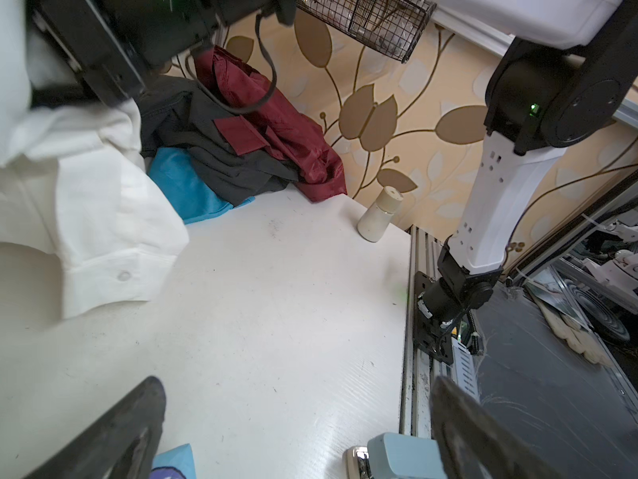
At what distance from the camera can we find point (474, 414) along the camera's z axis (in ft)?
0.254

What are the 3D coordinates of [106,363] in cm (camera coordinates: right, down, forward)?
(-21.6, 11.7, 25.6)

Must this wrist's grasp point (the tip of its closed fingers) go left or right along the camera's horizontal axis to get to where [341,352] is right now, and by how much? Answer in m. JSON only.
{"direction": "right", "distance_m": 0.040}

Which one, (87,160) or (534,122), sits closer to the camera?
(87,160)

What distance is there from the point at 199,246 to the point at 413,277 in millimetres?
449

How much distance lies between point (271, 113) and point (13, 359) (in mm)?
513

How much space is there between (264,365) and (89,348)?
0.186 m

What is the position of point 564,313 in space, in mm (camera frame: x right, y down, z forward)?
(657, 187, 773)

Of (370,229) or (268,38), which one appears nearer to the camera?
(370,229)

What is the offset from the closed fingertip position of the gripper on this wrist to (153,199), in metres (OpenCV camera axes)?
(-0.155, -0.087, 0.157)

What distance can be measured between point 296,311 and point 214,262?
0.143 m

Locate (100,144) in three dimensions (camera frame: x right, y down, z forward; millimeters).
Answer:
(-172, -70, 197)

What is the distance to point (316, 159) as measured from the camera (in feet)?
2.059

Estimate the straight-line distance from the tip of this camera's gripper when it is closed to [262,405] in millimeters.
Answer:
244

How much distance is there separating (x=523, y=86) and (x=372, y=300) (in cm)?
34.4

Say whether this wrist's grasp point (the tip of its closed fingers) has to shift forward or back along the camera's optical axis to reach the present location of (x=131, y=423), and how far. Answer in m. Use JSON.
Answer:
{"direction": "back", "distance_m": 0.022}

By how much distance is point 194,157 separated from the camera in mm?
471

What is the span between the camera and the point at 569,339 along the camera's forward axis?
699mm

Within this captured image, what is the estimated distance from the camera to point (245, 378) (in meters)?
0.307

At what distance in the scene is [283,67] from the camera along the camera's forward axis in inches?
28.23

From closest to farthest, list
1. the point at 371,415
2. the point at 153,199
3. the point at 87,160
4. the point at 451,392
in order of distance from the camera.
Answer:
the point at 451,392 → the point at 87,160 → the point at 153,199 → the point at 371,415

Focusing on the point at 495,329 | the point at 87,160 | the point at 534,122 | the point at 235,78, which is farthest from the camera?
the point at 495,329

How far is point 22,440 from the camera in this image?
197 millimetres

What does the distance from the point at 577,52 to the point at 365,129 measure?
20.06 inches

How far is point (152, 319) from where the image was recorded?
303mm

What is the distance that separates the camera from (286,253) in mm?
484

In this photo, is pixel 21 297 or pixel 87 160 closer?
pixel 87 160
